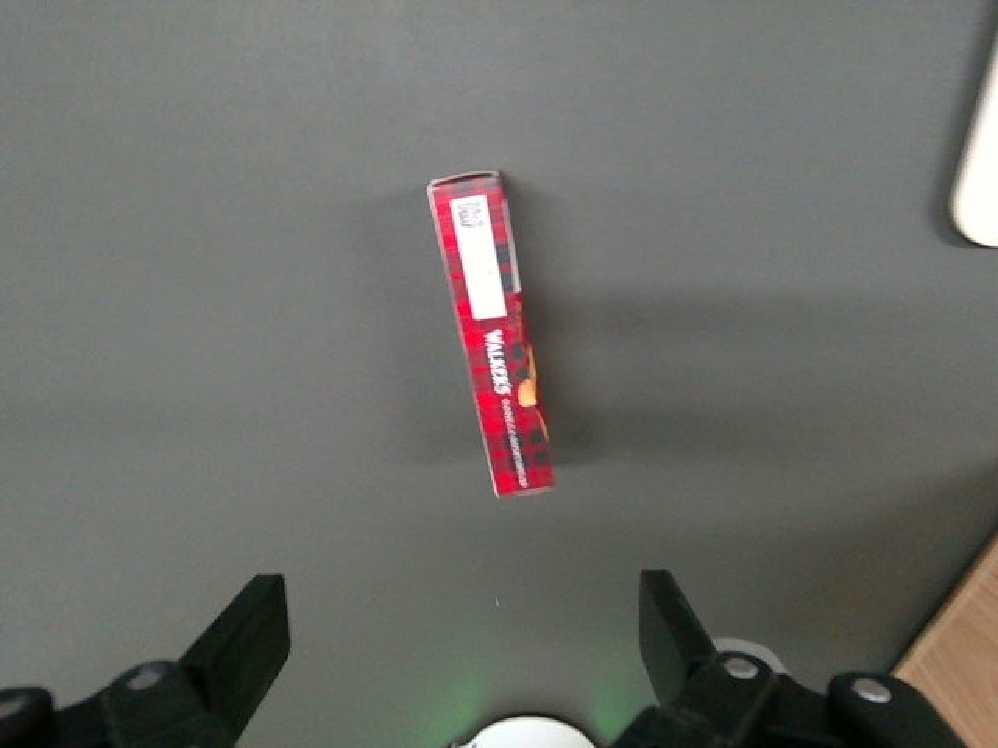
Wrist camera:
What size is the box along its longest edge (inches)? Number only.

8.4

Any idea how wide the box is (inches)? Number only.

1.6

